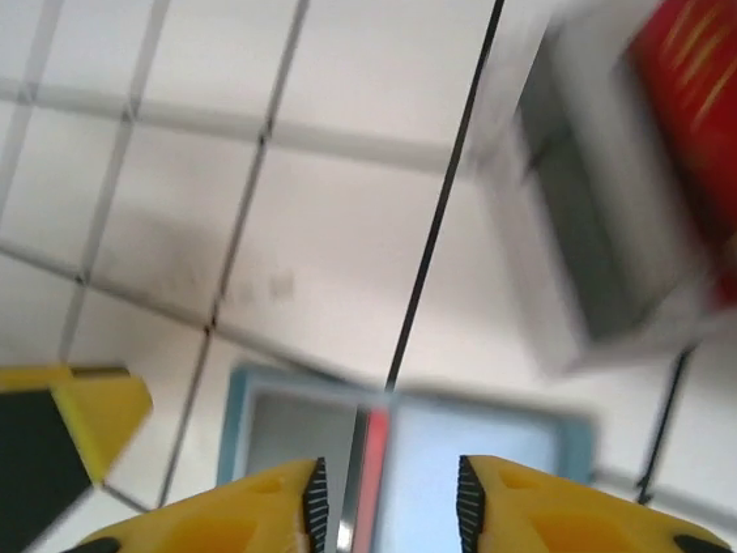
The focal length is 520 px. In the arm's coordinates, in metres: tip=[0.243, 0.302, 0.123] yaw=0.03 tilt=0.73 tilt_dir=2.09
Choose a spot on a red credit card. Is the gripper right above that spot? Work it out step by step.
Red credit card: pixel (374, 452)
Going straight down, the gripper lands at: (508, 428)
Offset right in the picture ≈ -0.052 m
Offset up in the picture ≈ -0.009 m
Picture right, in the arm's axes = (cos(yaw), sin(yaw)) = (cos(0.03), sin(0.03)) = (1.000, 0.030)
Picture up, in the arm's axes = (-sin(yaw), cos(yaw)) = (-0.030, 1.000)
Move = offset right · picture right + offset up · picture up = -0.052 · (1.000, 0.030) + (-0.009) · (-0.030, 1.000) = (-0.052, -0.011) m
Goal = tip + move = (0.243, 0.302) + (-0.052, -0.011) = (0.191, 0.291) m
Distance to move = √((-0.052)² + (-0.011)²) = 0.053 m
Lined up (within 0.02 m)? 0.053 ≥ 0.02, so no
